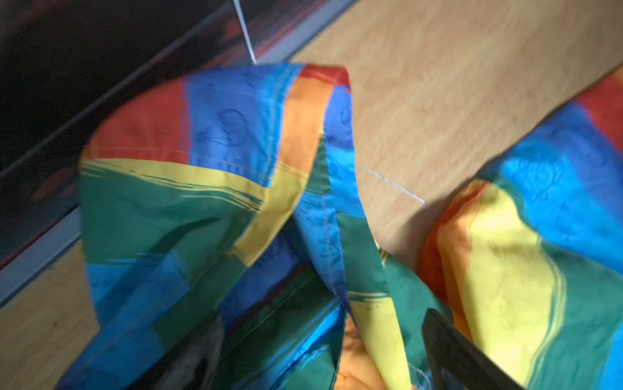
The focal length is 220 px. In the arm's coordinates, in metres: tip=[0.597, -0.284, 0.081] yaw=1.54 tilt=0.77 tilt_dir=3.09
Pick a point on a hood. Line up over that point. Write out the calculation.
Hood: at (202, 162)
Spot straight below the gripper: (313, 299)
Gap right in the image ≈ -0.063 m
Gap up in the image ≈ 0.073 m
Image right, in the arm's axes = (cos(yaw), sin(yaw)) = (cos(1.54), sin(1.54)) = (0.031, 1.000)
Image up, in the arm's axes = (-sin(yaw), cos(yaw)) = (-1.000, 0.031)
Move = gap right × image right + gap up × image up = -0.063 × (0.031, 1.000) + 0.073 × (-1.000, 0.031) = (-0.075, -0.061) m
New position = tip + move = (0.597, -0.284) + (-0.075, -0.061) = (0.522, -0.345) m
Distance to move = √((-0.075)² + (-0.061)²) = 0.097 m
Lined up to begin with (within 0.02 m)? 0.097 ≥ 0.02, so no
